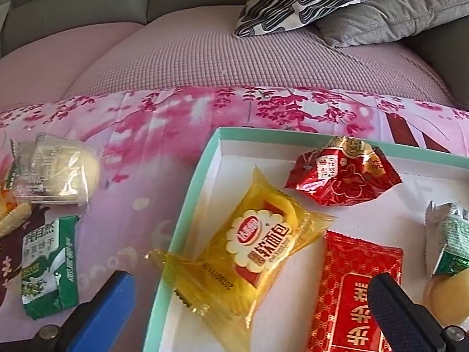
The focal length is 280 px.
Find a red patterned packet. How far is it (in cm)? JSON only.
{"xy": [351, 320], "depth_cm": 14.5}
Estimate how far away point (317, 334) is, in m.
0.14
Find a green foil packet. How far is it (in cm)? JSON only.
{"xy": [464, 239], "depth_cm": 15.8}
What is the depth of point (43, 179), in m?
0.18
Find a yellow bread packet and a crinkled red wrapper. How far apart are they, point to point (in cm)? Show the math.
Yellow bread packet: pixel (262, 248), depth ≈ 14.4 cm
Crinkled red wrapper: pixel (342, 176), depth ≈ 19.8 cm
Gap across the image ≈ 7.4 cm
Depth gap = 19.8 - 14.4 = 5.4 cm
Distance = √(gap across the image² + depth gap²) = √(7.4² + 5.4²) = 9.2 cm
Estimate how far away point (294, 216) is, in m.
0.16
